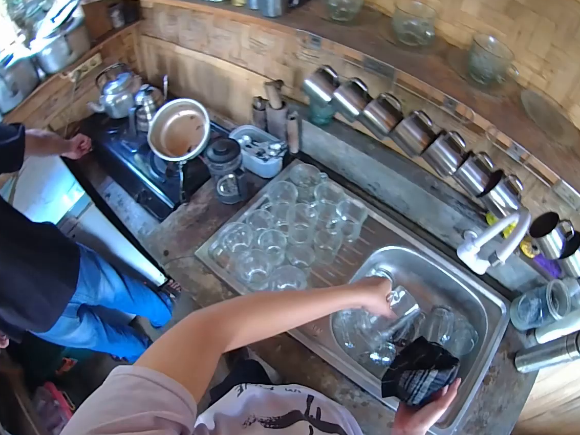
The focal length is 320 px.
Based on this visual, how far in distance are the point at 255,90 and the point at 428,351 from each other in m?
0.89

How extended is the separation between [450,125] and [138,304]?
4.161 ft

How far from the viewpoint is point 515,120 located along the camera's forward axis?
1.359 ft

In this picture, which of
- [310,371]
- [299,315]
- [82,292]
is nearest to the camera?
[299,315]

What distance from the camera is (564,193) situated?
14.19 inches

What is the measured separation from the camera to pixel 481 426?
51.4cm

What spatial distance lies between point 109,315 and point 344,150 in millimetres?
1137

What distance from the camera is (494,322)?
2.146 ft

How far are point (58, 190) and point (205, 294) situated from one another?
2.394 feet

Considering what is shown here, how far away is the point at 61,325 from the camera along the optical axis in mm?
726

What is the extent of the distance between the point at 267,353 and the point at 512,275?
0.64m

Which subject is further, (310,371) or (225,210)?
(225,210)

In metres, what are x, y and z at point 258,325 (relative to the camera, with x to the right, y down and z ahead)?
(-0.044, 0.148, 0.415)

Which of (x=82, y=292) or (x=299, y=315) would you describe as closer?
(x=299, y=315)

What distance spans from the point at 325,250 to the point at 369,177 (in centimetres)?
23.9

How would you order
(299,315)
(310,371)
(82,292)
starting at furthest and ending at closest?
(82,292) > (310,371) > (299,315)

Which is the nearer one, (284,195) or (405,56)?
(405,56)

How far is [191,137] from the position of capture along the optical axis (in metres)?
0.98

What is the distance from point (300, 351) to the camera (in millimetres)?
635

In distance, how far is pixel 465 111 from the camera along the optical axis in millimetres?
434

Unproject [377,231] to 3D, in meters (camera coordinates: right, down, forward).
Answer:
(0.238, 0.038, 0.840)

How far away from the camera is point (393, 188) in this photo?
78.9cm

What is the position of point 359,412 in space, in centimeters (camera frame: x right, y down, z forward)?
(14.5, 41.1, 56.2)
